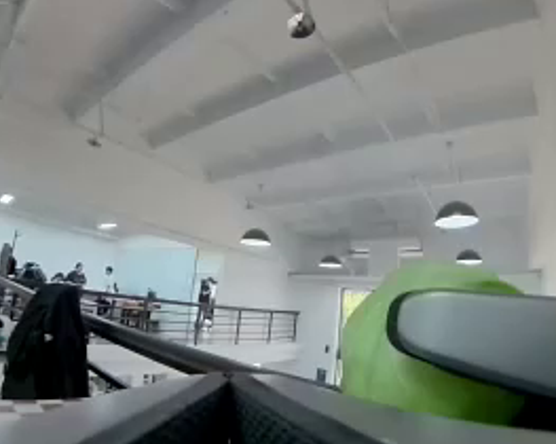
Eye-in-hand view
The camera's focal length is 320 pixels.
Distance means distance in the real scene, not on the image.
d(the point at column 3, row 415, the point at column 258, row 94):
4.0 meters
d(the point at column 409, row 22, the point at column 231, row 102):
2.4 meters
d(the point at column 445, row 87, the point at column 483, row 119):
0.8 meters
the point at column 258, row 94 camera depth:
3.9 meters
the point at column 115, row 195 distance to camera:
4.8 meters
